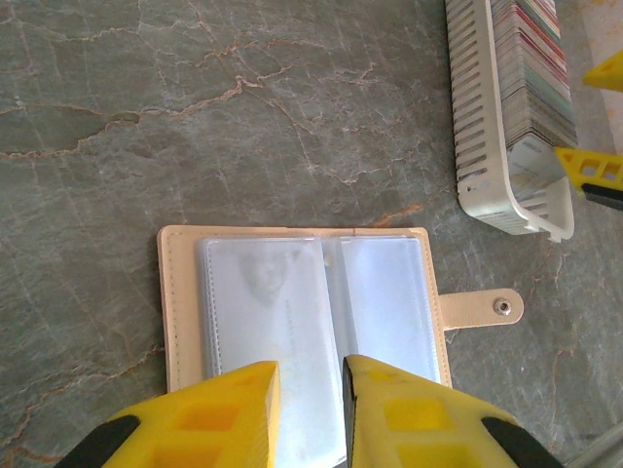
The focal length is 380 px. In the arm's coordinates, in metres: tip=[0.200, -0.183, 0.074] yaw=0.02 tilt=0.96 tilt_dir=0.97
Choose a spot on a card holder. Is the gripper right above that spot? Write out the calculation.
Card holder: pixel (302, 292)
Spot straight below the gripper: (216, 367)
Offset right in the image: about 0.038 m
Offset up in the image: about 0.029 m
Image right, in the arm's axes = (cos(yaw), sin(yaw)) = (cos(0.02), sin(0.02)) = (1.000, 0.020)
Image up, in the arm's axes = (-sin(yaw), cos(yaw)) = (-0.020, 1.000)
Move = offset right * image right + offset up * image up = 0.038 * (1.000, 0.020) + 0.029 * (-0.020, 1.000) = (0.037, 0.030) m
New position = tip + move = (0.200, -0.183) + (0.037, 0.030) = (0.237, -0.153) m
Distance to move = sqrt(0.037^2 + 0.030^2) = 0.048 m
Lined up (within 0.02 m)? 0.048 >= 0.02, so no
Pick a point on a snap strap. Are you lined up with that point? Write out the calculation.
Snap strap: pixel (482, 310)
Spot straight below the gripper: (216, 367)
Offset right in the image: about 0.170 m
Offset up in the image: about 0.027 m
Image right, in the arm's axes = (cos(yaw), sin(yaw)) = (cos(0.02), sin(0.02)) = (1.000, 0.020)
Image up, in the arm's axes = (-sin(yaw), cos(yaw)) = (-0.020, 1.000)
Move = offset right * image right + offset up * image up = 0.170 * (1.000, 0.020) + 0.027 * (-0.020, 1.000) = (0.169, 0.030) m
New position = tip + move = (0.200, -0.183) + (0.169, 0.030) = (0.369, -0.153) m
Distance to move = sqrt(0.169^2 + 0.030^2) = 0.172 m
Lined up (within 0.02 m)? 0.172 >= 0.02, so no
